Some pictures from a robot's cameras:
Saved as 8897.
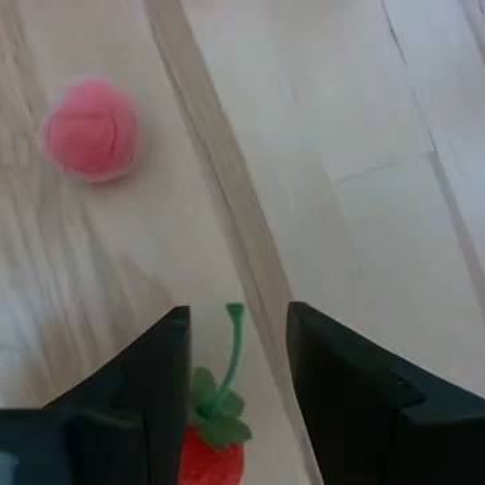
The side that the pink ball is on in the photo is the left.
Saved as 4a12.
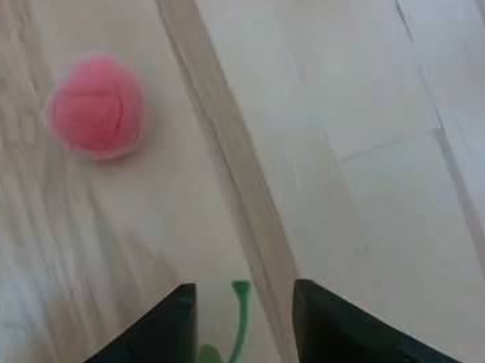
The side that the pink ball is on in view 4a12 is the left.
